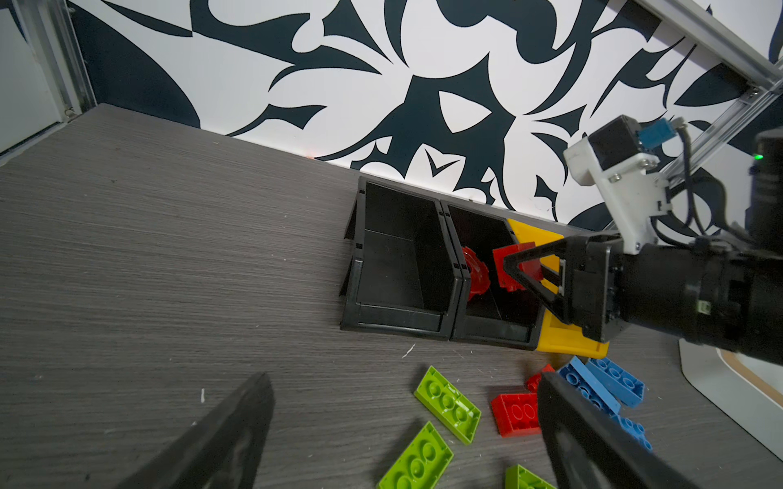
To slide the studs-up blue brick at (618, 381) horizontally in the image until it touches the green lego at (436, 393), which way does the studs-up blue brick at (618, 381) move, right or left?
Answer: Left
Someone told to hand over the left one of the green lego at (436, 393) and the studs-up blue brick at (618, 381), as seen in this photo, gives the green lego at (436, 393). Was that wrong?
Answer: No
